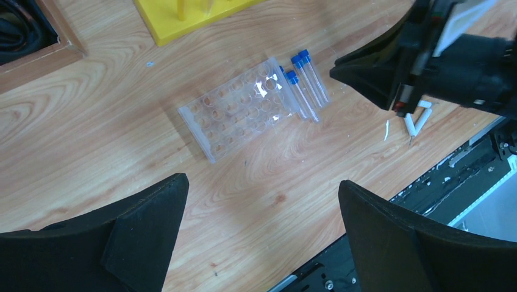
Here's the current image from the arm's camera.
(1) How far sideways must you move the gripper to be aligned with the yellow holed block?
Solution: 11.1 cm to the left.
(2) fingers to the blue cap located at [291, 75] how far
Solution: Approximately 24.4 cm.
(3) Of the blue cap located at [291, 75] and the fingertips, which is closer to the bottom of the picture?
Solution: The fingertips.
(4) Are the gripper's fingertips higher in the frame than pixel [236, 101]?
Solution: No.
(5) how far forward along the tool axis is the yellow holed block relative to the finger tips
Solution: Approximately 21.4 cm.
